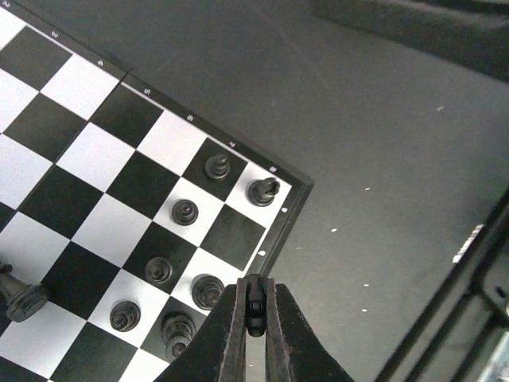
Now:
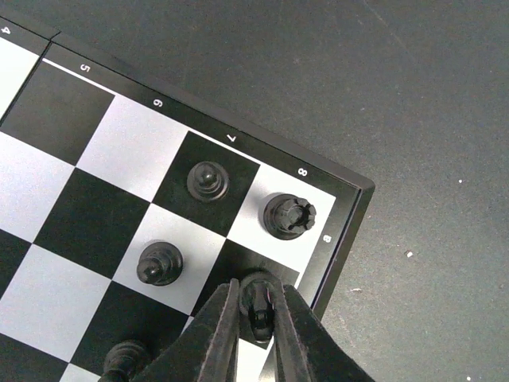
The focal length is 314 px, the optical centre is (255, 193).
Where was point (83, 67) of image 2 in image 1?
[145, 90]
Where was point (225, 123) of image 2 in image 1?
[229, 135]
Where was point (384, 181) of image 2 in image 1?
[321, 182]
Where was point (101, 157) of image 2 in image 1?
[152, 146]
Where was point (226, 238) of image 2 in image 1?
[224, 203]
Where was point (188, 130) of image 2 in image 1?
[207, 137]
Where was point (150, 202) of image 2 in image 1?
[180, 176]
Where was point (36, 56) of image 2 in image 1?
[118, 80]
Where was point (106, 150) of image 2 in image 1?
[155, 141]
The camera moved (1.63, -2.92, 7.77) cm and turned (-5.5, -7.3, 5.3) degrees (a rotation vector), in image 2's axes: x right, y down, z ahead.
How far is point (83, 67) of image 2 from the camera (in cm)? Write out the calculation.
Match in image 1: (145, 90)
Lens distortion: small
Corrected for the turn = (145, 90) rotated by (5.5, 7.3, -5.3) degrees = (175, 69)
Shift in x = 175 - 83 = 92 px
Pixels from centre = 175 - 255 = -80 px
Depth = (focal length * move right - pixels from centre * move ahead) / shift = (314 * 1.63 - (-80) * 7.77) / 92 = (511.82 - (-621.6)) / 92 = 1133.42 / 92 = 12.3 cm
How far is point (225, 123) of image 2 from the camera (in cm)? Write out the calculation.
Match in image 1: (229, 135)
Lens distortion: small
Corrected for the turn = (229, 135) rotated by (5.5, 7.3, -5.3) degrees = (262, 104)
Shift in x = 262 - 225 = 37 px
Pixels from centre = 262 - 255 = 7 px
Depth = (focal length * move right - pixels from centre * move ahead) / shift = (314 * 1.63 - 7 * 7.77) / 37 = (511.82 - 54.39) / 37 = 457.43 / 37 = 12.4 cm
